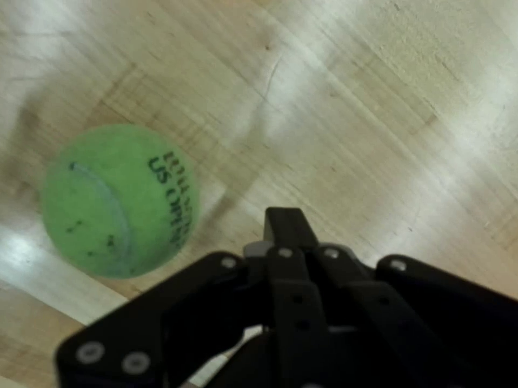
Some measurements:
Input: is the yellow-green tennis ball located at 121,201 over 10 centimetres wide
Output: nope
